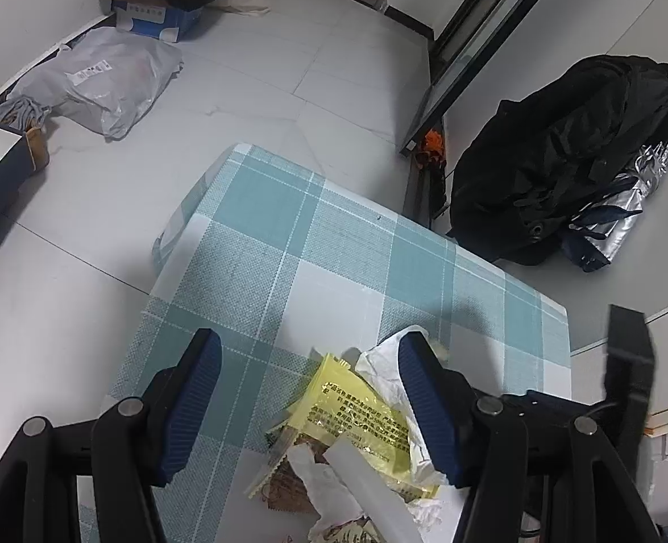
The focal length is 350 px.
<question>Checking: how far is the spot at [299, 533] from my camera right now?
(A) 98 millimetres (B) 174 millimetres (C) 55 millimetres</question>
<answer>B</answer>
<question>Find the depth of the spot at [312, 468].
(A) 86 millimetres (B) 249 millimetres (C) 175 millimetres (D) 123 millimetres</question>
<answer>C</answer>
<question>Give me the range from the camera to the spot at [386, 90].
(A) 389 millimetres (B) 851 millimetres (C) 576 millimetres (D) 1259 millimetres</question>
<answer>D</answer>
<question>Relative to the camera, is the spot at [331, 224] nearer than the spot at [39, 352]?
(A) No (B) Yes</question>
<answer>B</answer>
